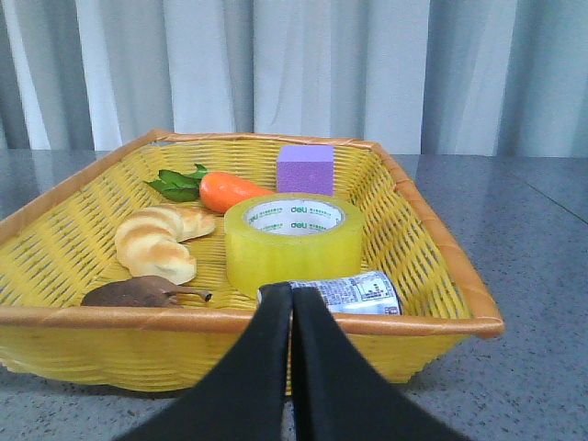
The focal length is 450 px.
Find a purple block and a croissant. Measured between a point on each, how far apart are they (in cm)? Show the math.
Purple block: at (306, 168), depth: about 46.6 cm
Croissant: at (161, 243), depth: about 34.9 cm
Difference in the image plane: about 13.4 cm
Depth difference = 46.6 - 34.9 = 11.7 cm
Total distance = sqrt(difference in the image plane^2 + depth difference^2) = sqrt(13.4^2 + 11.7^2) = 17.8 cm
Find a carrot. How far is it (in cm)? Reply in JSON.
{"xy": [230, 190], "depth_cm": 46.6}
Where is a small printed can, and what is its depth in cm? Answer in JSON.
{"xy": [354, 292], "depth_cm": 26.2}
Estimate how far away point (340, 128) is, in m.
0.74
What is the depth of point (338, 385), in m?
0.07
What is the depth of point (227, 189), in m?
0.47
